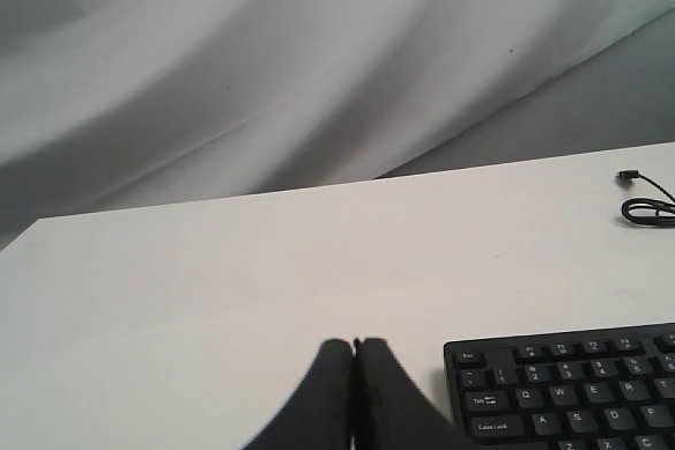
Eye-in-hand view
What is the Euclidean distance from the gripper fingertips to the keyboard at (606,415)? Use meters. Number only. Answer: 0.240
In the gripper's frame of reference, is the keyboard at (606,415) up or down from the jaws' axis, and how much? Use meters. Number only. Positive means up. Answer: -0.119
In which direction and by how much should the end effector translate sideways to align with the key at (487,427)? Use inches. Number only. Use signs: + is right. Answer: +2.9
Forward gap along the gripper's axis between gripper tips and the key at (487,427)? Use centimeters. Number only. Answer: 15.7
